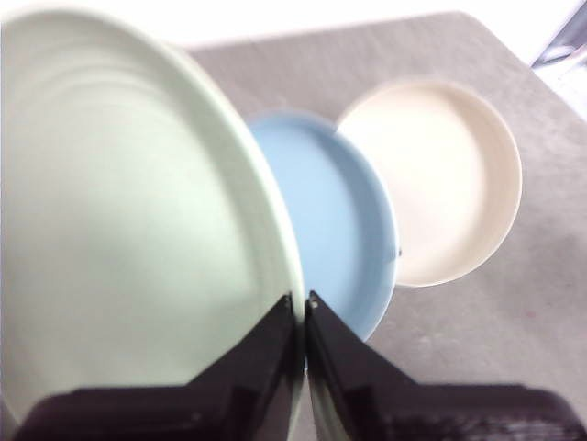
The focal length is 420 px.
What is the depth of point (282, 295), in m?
0.13
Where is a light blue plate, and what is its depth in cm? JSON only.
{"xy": [337, 202], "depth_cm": 32.5}
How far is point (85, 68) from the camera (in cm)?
15.4
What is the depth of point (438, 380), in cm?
43.2
